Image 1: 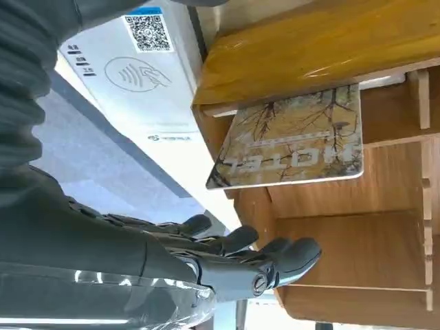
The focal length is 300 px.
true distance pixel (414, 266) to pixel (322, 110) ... 13.1 centimetres
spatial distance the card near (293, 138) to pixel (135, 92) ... 13.4 centimetres
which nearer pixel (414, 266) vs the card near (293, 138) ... the card near (293, 138)
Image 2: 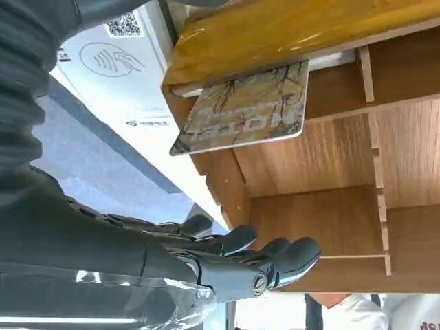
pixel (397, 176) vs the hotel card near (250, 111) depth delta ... 8.2 centimetres
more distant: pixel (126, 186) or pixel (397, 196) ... pixel (126, 186)
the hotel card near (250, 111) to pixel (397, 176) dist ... 14.4 centimetres
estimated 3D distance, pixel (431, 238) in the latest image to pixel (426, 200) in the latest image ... 2.8 centimetres
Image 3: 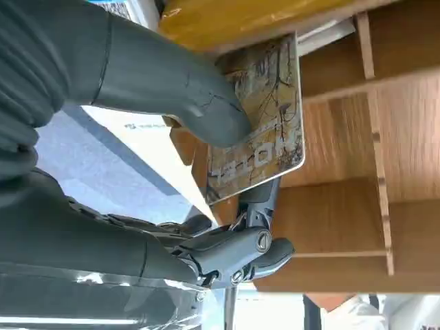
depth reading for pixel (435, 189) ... 19.8 centimetres
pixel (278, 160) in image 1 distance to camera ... 10.4 centimetres
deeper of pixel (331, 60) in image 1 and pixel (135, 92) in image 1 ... pixel (135, 92) in image 1
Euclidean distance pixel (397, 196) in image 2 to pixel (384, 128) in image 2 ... 6.1 centimetres
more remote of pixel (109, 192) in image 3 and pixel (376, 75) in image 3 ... pixel (109, 192) in image 3
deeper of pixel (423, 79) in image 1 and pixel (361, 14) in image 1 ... pixel (361, 14) in image 1
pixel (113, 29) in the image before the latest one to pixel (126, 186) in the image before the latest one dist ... 211.4 centimetres
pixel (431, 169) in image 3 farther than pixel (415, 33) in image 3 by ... 5.8 centimetres
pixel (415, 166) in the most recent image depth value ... 19.2 centimetres
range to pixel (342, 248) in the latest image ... 19.1 centimetres
